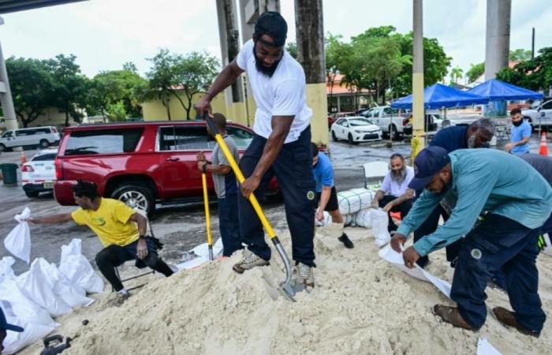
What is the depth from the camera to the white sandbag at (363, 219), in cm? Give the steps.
Opposite edges: (367, 208), (367, 228)
True size across the line of sight ≈ 29.0 cm
Size in pixels = 228 - 208 = 20 px
Focal length ≈ 380 px
Depth = focal length × true size / size in pixels = 380 × 29.0 / 20 = 551.0 cm
